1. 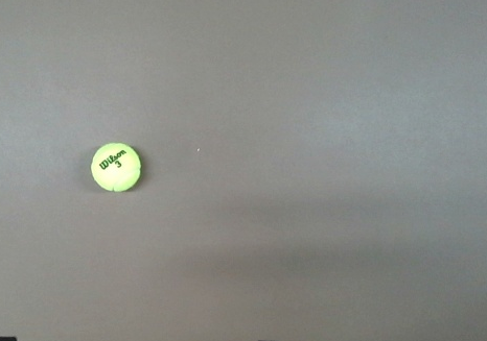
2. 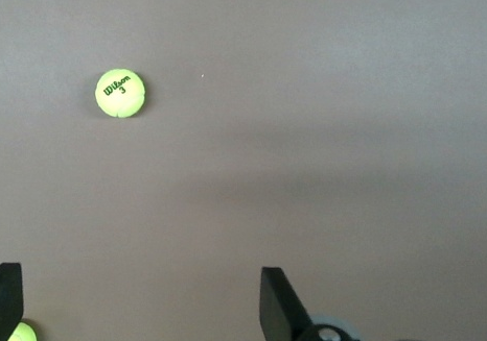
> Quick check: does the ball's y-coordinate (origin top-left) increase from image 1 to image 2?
no
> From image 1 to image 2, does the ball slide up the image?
yes
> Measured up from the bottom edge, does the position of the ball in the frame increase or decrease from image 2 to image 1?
decrease
